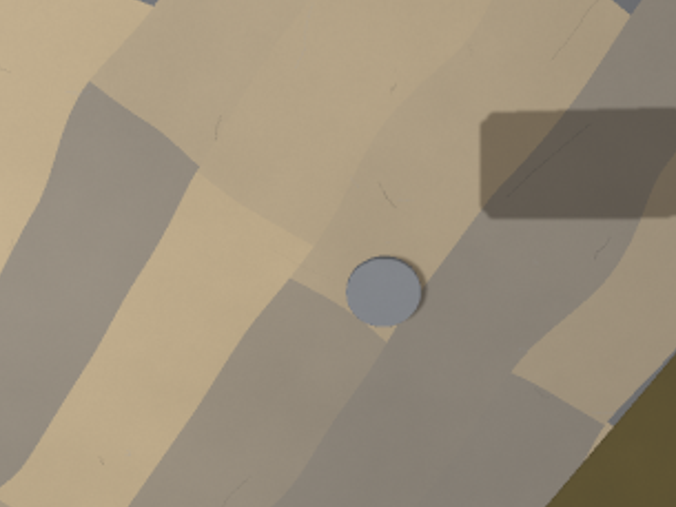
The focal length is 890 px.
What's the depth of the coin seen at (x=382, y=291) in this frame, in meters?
0.222 m
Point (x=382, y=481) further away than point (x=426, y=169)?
Yes
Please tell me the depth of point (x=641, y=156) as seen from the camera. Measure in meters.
0.211 m
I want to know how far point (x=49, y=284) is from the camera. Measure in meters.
0.222 m
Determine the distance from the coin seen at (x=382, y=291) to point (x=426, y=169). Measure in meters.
0.033 m
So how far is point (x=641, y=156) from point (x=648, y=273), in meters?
0.031 m
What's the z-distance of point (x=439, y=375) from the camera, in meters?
0.234 m
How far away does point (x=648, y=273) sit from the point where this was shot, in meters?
0.223 m
